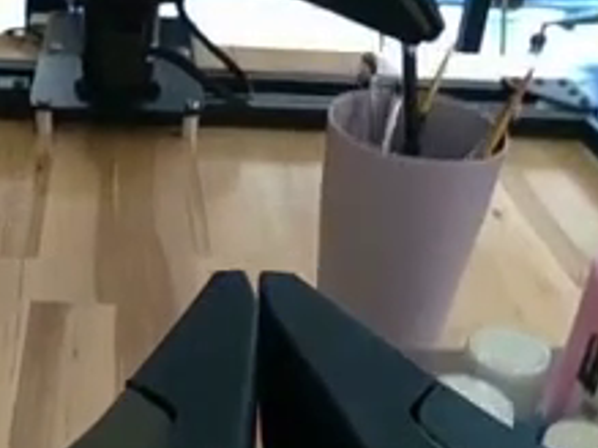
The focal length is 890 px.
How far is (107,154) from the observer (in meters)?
0.602

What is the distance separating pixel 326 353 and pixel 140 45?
57.7cm

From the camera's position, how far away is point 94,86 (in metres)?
0.634

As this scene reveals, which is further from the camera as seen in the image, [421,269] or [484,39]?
[484,39]

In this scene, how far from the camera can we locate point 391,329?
0.412 metres

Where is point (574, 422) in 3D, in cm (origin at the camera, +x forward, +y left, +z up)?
(27.6, -7.9, -5.7)

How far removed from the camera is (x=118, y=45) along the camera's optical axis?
62.1cm

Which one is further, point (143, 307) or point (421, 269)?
point (143, 307)

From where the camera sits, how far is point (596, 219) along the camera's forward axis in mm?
614

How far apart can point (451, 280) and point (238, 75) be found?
0.344 m

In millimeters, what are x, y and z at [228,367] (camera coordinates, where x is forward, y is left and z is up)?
(78, 6, -12)

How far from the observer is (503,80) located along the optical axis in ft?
2.474

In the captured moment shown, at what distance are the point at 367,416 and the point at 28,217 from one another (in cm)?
48.1

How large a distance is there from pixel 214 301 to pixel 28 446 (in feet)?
1.007

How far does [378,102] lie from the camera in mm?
409

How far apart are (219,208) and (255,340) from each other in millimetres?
479

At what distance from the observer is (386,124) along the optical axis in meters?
0.409

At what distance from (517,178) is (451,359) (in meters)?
0.342

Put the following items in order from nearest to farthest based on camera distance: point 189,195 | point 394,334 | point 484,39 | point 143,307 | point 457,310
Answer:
point 394,334
point 143,307
point 457,310
point 189,195
point 484,39

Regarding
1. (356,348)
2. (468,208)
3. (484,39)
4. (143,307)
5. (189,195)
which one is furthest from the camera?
(484,39)

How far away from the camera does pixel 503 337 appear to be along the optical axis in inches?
12.16

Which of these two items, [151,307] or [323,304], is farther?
[151,307]

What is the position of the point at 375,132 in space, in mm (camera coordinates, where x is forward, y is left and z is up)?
(409, -33, 42)
